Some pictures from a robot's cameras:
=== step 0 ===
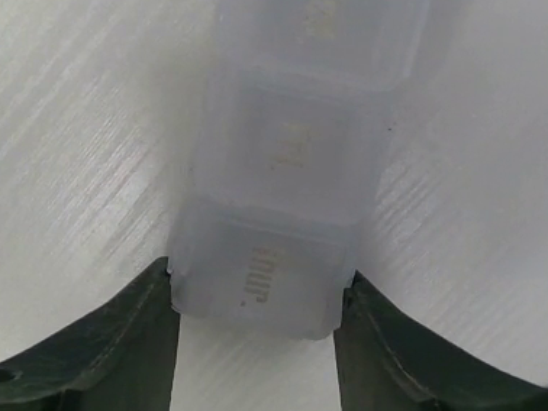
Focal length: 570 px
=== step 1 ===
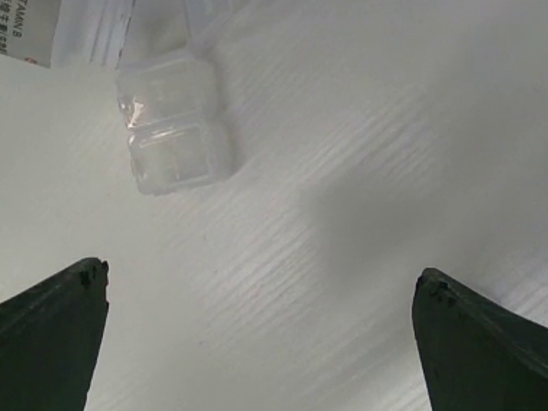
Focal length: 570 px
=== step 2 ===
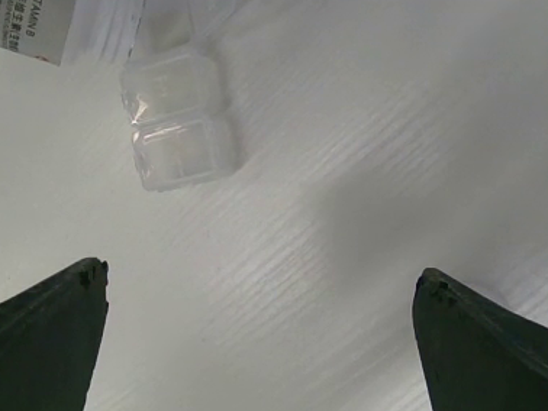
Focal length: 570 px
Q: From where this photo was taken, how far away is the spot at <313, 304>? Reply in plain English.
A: Maybe 0.259 m.
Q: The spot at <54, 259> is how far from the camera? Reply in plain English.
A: The spot at <54, 259> sits about 0.300 m away.
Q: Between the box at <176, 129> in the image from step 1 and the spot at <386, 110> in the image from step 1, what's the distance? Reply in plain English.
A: I get 0.096 m.
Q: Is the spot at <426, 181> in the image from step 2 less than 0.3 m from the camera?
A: yes
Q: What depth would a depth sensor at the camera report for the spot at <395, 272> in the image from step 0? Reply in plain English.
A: 0.147 m.
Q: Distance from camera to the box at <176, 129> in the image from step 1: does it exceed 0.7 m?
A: no
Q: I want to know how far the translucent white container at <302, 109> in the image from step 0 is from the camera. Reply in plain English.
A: Estimated at 0.129 m.
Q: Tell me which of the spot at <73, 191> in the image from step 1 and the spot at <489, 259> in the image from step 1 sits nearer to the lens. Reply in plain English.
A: The closer one is the spot at <489, 259> in the image from step 1.
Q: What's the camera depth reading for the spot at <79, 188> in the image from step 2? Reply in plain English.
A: Close to 0.292 m.
